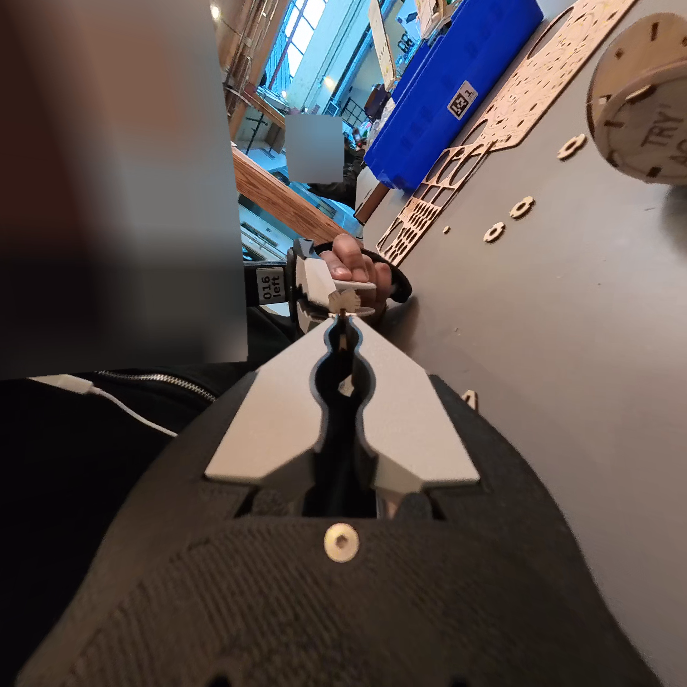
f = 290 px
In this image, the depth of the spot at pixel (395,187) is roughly 52.5 centimetres.
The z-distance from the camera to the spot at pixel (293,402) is 8.3 centimetres.
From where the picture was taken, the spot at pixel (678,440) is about 9.1 centimetres away.
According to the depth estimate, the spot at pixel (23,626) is 13.5 centimetres from the camera.
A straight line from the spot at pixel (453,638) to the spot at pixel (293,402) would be 5.8 centimetres long.
